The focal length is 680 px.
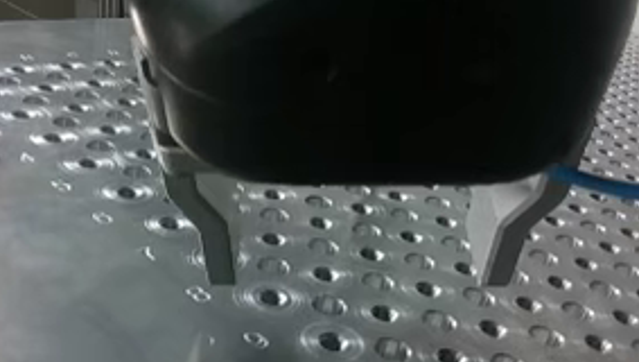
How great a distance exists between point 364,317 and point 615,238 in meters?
0.117

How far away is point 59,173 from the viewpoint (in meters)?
0.199

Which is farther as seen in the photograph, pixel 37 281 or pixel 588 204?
pixel 588 204

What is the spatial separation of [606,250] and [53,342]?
0.180 metres

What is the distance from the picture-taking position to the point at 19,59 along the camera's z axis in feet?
0.906

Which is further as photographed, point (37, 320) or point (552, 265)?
point (552, 265)

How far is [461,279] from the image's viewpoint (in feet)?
0.627

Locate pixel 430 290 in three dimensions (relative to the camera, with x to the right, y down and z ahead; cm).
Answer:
(3.0, 3.0, 18.6)

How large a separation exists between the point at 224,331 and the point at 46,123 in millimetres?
117

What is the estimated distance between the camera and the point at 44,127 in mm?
224

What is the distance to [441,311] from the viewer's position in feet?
0.574

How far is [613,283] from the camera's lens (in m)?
0.207

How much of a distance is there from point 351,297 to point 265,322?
0.027 metres

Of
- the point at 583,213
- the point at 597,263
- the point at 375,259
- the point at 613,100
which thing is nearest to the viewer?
the point at 375,259

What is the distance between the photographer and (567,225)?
0.240 metres

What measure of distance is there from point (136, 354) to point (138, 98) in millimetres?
149

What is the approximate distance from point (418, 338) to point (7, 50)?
21.3 centimetres

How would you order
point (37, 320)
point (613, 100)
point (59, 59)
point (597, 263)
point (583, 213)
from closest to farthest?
point (37, 320), point (597, 263), point (583, 213), point (59, 59), point (613, 100)

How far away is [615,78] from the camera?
0.485 meters

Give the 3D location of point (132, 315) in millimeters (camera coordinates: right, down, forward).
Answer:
(-41, 29, 148)

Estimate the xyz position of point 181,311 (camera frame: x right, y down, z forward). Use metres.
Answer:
(-0.031, 0.029, 0.153)

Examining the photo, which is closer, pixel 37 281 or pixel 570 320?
pixel 37 281

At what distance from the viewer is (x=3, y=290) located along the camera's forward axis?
146mm
